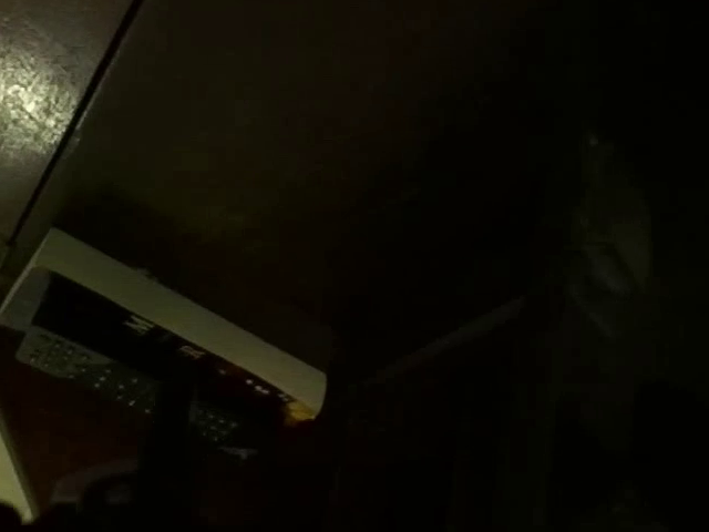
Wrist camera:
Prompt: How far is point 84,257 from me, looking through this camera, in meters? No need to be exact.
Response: about 0.46 meters

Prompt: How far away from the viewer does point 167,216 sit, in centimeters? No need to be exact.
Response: about 42 centimeters

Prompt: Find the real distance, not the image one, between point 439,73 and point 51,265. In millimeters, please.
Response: about 252 millimeters

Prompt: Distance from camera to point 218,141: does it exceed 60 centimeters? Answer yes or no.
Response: no

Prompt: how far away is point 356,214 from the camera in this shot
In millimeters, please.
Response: about 391 millimeters

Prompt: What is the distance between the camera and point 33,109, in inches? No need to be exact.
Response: about 15 inches

